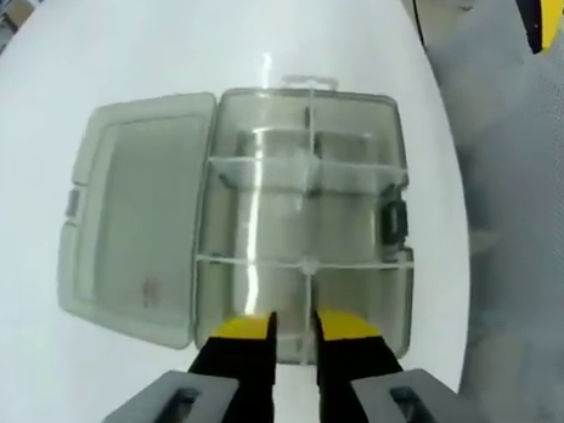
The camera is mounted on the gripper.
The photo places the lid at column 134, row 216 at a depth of 17 centimetres.
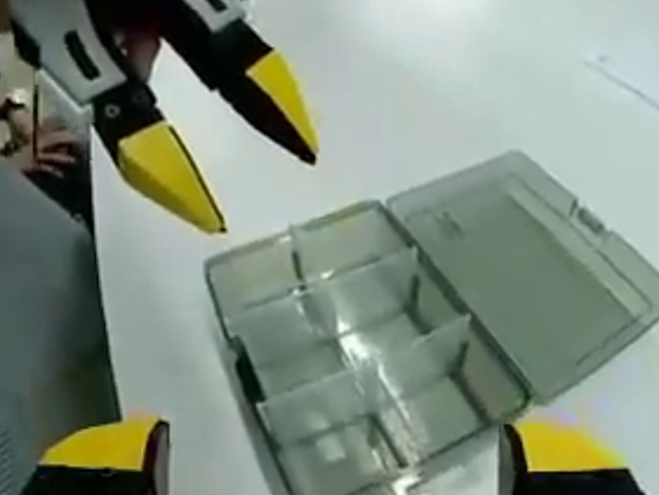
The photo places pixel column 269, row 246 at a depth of 30 centimetres.
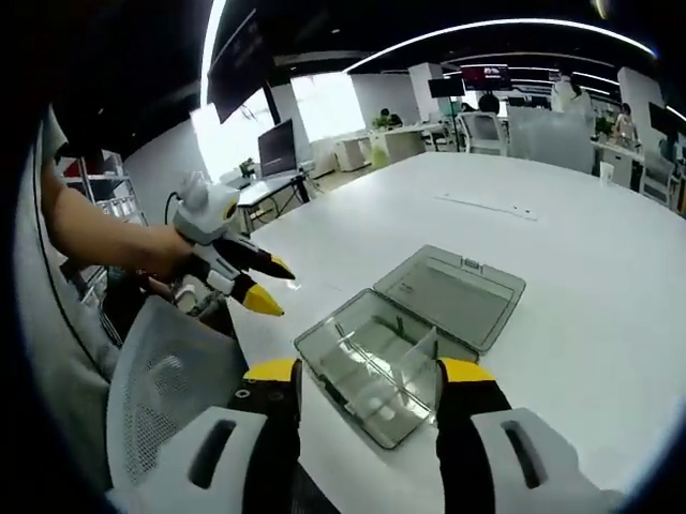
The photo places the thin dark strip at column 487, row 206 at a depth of 48 centimetres.
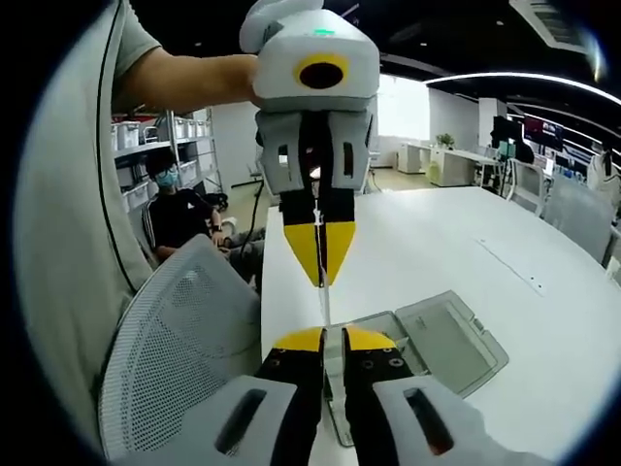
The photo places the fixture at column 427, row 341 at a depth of 24 centimetres.
